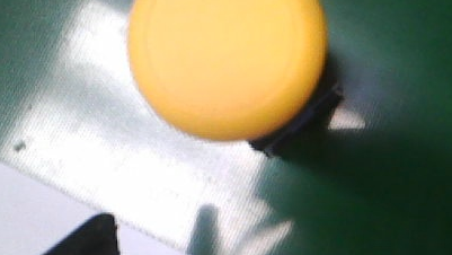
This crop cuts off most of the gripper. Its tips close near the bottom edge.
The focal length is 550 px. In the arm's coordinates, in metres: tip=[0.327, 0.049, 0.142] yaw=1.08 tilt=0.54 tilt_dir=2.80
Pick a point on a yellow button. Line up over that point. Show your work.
Yellow button: at (227, 31)
Going straight down, the gripper lands at: (322, 234)
Error right in the image ≈ -0.009 m
Error up in the image ≈ 0.038 m
Image right, in the arm's axes = (cos(yaw), sin(yaw)) = (cos(1.08), sin(1.08)) = (0.471, 0.882)
Image up, in the arm's axes = (-sin(yaw), cos(yaw)) = (-0.882, 0.471)
Move = error right × image right + error up × image up = -0.009 × (0.471, 0.882) + 0.038 × (-0.882, 0.471) = (-0.038, 0.010) m
Target = tip + move = (0.327, 0.049) + (-0.038, 0.010) = (0.289, 0.059) m
Length of the move = √((-0.038)² + 0.010²) = 0.039 m
Lined up before moving (within 0.02 m)? 0.039 ≥ 0.02, so no
